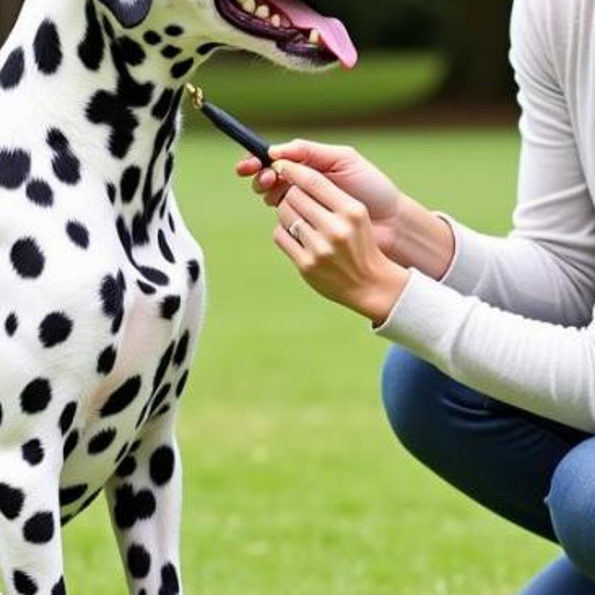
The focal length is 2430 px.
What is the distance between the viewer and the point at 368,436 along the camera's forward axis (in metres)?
8.67

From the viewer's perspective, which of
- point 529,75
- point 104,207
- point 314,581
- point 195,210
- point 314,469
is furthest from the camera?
point 195,210

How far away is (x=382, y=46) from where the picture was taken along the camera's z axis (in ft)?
135

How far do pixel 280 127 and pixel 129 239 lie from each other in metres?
19.2

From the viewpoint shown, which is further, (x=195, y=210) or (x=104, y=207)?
(x=195, y=210)

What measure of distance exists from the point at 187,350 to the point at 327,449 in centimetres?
407

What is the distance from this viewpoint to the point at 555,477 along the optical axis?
4541mm

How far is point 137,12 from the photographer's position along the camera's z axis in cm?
411

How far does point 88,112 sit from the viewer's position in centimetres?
419

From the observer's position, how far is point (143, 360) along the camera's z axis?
4219 millimetres

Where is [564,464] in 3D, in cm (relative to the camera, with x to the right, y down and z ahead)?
(50, 31, 453)

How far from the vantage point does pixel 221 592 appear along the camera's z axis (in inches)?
251

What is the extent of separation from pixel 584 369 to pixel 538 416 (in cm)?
38

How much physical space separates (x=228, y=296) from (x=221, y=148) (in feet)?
30.9

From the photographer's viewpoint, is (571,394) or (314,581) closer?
(571,394)

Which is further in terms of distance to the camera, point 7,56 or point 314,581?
point 314,581

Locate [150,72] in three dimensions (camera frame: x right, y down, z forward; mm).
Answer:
(-257, -393, 4236)

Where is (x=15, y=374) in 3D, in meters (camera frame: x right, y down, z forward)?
(-0.47, 0.13, 4.10)

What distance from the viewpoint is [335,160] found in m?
4.68

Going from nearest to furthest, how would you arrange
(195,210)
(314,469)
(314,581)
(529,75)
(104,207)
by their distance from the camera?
1. (104,207)
2. (529,75)
3. (314,581)
4. (314,469)
5. (195,210)

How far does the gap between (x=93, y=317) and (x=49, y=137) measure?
0.33m

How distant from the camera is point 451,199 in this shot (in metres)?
15.6

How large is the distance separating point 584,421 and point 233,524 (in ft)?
9.03
